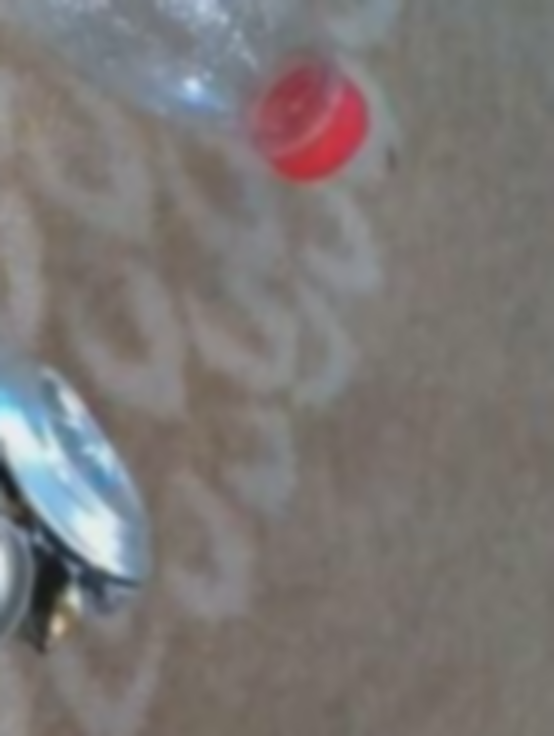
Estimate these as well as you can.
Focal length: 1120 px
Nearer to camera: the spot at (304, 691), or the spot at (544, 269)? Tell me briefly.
Closer: the spot at (304, 691)
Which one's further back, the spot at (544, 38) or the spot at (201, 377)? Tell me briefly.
The spot at (544, 38) lies farther out.
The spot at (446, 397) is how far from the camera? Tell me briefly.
464 mm.
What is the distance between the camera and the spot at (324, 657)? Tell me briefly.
It's 399 mm away.
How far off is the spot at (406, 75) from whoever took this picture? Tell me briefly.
I'd say 440 mm.
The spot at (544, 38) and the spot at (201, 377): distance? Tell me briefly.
About 266 mm apart.
